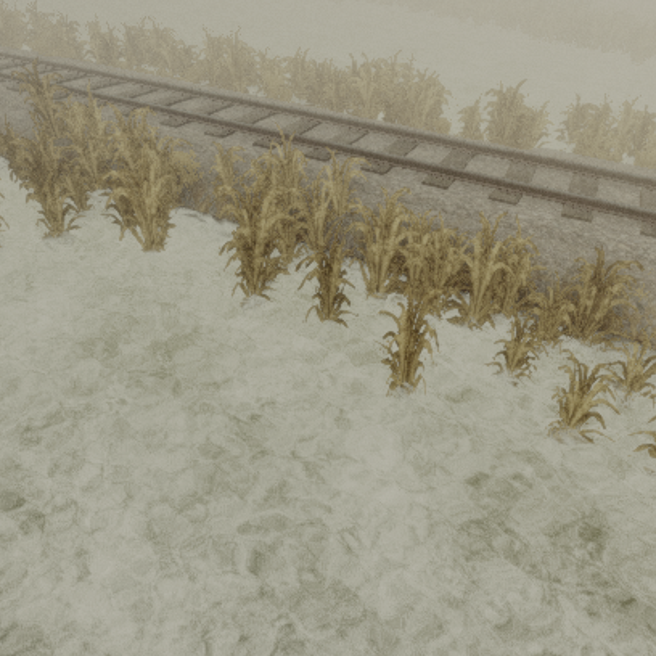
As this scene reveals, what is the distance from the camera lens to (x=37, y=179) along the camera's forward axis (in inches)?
371

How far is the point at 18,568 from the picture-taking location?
16.6ft

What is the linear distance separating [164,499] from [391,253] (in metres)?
4.03

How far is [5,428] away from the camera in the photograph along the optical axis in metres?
6.22

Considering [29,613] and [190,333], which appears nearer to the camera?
[29,613]

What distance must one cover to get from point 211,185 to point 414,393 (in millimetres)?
5483

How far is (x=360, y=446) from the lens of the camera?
5.99m

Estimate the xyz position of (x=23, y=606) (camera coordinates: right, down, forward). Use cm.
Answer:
(-248, 225, 481)

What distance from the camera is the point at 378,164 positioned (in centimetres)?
943

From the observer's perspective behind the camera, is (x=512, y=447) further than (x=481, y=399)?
No

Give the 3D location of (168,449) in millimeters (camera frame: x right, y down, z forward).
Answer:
(-1710, 1274, 5994)

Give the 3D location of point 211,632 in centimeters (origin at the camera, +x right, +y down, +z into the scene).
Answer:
(-91, 242, 462)

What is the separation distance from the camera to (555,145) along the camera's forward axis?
45.2 ft

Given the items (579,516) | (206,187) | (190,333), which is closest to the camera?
(579,516)

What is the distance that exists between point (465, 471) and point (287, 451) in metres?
1.96

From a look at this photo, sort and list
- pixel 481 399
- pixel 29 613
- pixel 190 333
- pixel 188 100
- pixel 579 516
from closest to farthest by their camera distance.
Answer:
pixel 29 613 < pixel 579 516 < pixel 481 399 < pixel 190 333 < pixel 188 100

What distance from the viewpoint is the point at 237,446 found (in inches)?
237

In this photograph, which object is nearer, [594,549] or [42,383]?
[594,549]

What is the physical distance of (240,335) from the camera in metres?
7.45

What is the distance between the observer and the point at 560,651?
4.43 metres

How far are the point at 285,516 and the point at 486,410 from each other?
2.68 m

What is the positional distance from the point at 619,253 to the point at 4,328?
892 centimetres

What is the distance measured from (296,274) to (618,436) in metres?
5.21
